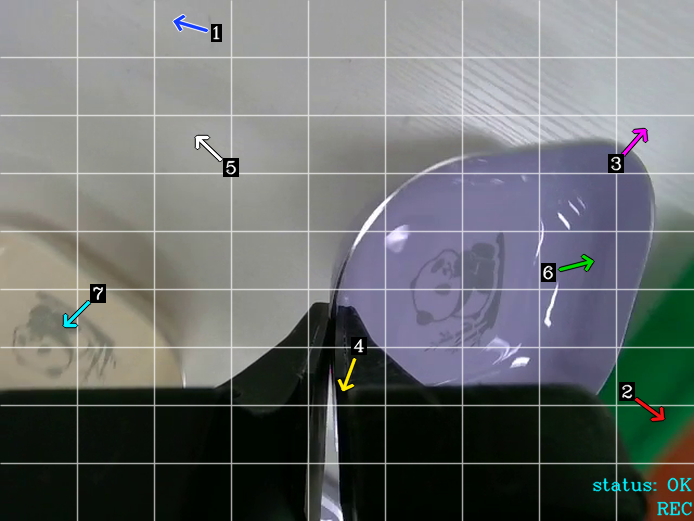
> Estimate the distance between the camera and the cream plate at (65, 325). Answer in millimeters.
Approximately 237 mm
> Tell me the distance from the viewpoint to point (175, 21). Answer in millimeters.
Approximately 190 mm
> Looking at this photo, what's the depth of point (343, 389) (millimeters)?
Approximately 77 mm
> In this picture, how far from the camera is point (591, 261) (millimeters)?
Approximately 188 mm
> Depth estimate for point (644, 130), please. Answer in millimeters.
Approximately 211 mm
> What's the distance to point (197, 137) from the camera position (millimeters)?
Approximately 207 mm
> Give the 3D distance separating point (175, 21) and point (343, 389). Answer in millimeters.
Approximately 191 mm
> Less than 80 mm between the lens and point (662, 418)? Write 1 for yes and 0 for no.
0
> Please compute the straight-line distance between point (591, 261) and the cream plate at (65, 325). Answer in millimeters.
Approximately 275 mm
